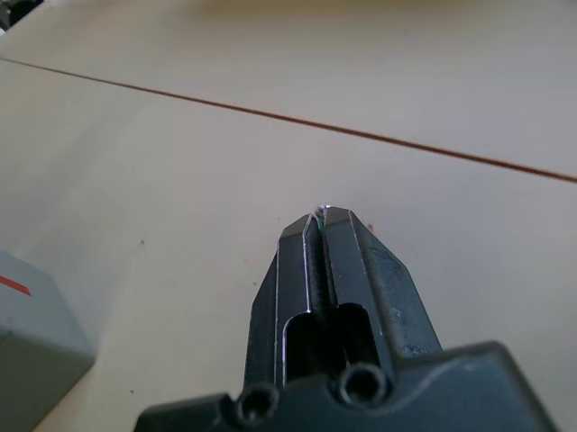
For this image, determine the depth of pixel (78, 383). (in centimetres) 13.8 cm
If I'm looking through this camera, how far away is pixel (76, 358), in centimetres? 13.4 cm
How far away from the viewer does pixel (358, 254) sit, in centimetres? 6.9 cm
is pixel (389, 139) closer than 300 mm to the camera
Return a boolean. true
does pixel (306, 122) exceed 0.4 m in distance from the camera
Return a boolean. false
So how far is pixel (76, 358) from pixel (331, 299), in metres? 0.120 m
